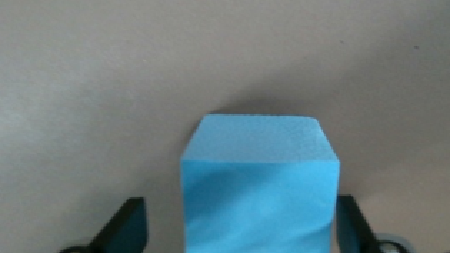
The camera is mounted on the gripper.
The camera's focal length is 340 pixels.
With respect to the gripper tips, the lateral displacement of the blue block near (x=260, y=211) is 0.9 centimeters right.
